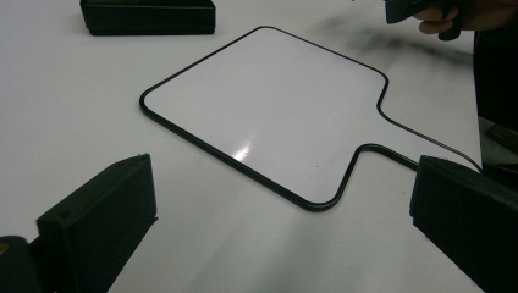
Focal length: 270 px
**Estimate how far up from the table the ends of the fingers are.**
The tool tip's height over the table is 52 mm.

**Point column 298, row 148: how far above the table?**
Relative to the table, the height of point column 298, row 148 is 0 mm.

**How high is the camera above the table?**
The lens's height over the table is 138 mm.

